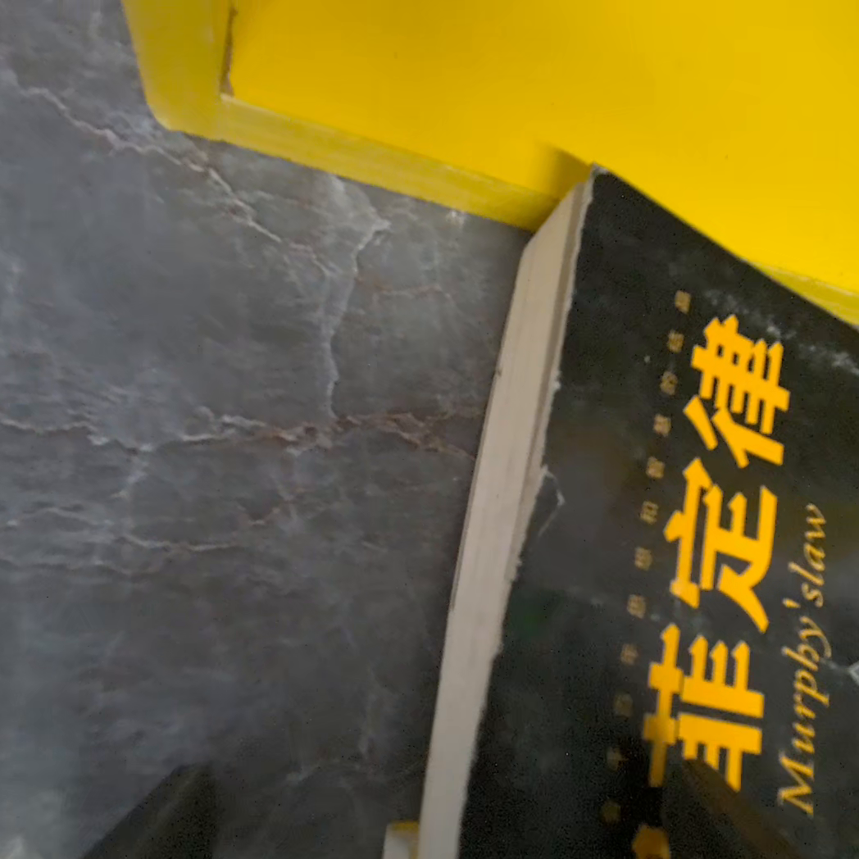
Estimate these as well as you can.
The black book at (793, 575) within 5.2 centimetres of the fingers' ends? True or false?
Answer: False
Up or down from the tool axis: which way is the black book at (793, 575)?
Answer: Up
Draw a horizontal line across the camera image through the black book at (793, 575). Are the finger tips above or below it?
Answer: Below
